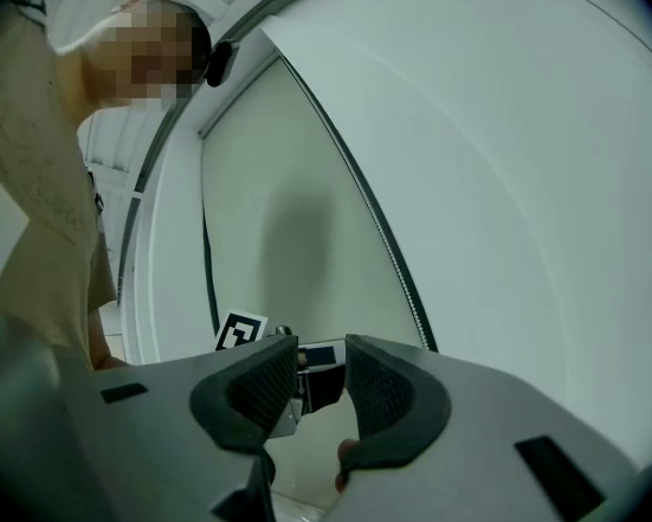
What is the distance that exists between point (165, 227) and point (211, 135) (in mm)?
730

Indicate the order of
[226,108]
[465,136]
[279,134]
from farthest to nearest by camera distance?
[226,108]
[279,134]
[465,136]

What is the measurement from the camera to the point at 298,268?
18.89 inches

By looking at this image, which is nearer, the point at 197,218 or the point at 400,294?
the point at 400,294

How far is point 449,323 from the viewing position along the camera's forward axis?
0.934 feet

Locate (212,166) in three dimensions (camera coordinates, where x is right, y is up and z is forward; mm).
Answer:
(-619, 509, 794)

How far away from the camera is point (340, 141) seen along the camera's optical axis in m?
0.43

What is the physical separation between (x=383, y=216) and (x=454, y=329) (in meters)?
0.26

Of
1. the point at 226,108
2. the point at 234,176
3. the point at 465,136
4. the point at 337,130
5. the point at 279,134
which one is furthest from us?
the point at 226,108

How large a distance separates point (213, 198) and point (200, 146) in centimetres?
56.8

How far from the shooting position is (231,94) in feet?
2.52

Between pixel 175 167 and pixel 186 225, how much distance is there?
1.236ft

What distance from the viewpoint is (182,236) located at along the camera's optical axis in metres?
0.67

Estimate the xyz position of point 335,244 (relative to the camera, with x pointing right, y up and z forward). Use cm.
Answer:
(2.3, 4.0, 43.1)

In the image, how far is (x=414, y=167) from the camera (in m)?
0.32

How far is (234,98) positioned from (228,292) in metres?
1.15

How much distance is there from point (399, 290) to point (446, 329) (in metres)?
0.12

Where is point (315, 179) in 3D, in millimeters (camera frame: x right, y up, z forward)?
(-29, 228, 467)

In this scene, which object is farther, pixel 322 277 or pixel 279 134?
pixel 279 134

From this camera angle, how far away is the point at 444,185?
295 millimetres

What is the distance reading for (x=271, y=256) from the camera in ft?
1.74

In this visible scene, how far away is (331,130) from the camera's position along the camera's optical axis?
1.453 ft

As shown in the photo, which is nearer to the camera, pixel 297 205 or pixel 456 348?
pixel 456 348
